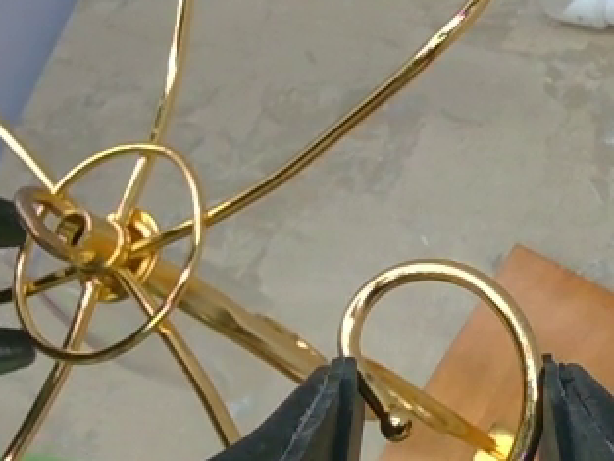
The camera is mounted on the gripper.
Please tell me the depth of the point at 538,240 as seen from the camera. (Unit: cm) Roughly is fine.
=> Roughly 51 cm.
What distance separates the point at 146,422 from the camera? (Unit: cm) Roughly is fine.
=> Roughly 60 cm.
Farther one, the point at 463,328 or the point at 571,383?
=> The point at 463,328.
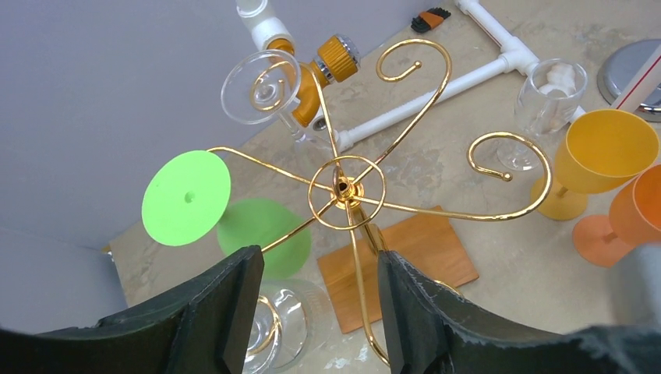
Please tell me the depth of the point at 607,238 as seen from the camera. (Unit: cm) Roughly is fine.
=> Roughly 46 cm.
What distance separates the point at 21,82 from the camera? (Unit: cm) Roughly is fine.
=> Roughly 41 cm.
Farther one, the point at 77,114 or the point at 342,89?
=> The point at 342,89.
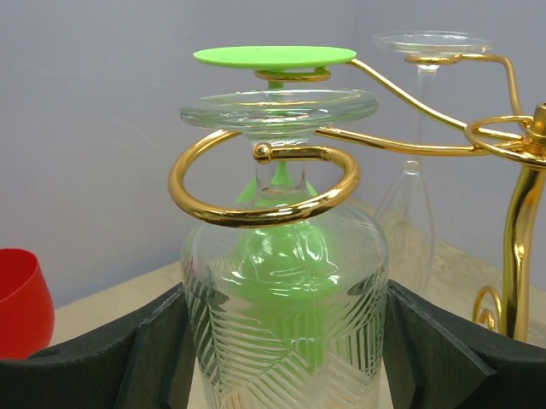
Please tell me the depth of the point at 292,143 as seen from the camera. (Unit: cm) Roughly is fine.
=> Roughly 10 cm.
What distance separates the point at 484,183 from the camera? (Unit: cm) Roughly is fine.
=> Roughly 56 cm.
